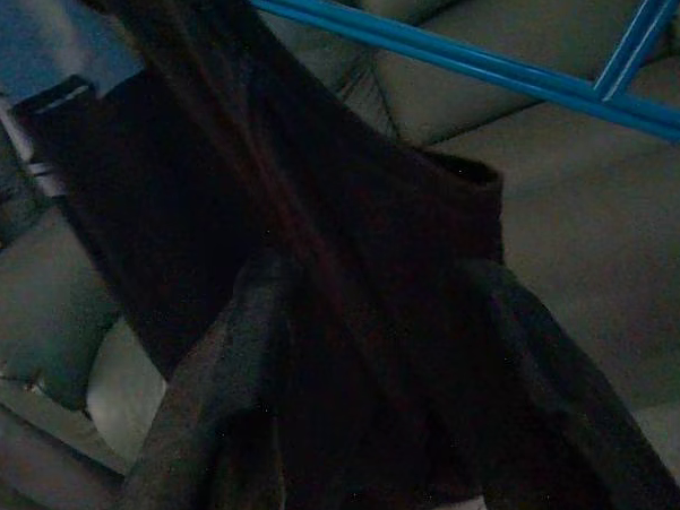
(1) Depth to the point at x=437, y=286, please. A rough figure will do.
Solution: 102 mm
(2) The point at x=11, y=372 and the point at x=484, y=351: which one is nearer to the camera?
Solution: the point at x=484, y=351
(3) Can you estimate how far the point at x=11, y=372 is from the point at x=562, y=340? A rough figure will do.
Solution: 773 mm
(4) Estimate the extra distance from the camera to the point at x=411, y=206 compared with the point at x=562, y=340. A rough figure will do.
Solution: 31 mm
(5) How far away from the viewer does the point at x=532, y=451 sit? A rough figure will do.
Solution: 64 mm
(6) The point at x=195, y=383: more than 110 mm from the lens or not? True or false?
Solution: false
(7) Please give distance of the point at x=484, y=351 from the point at x=195, y=383. A rough figure will do.
Solution: 45 mm
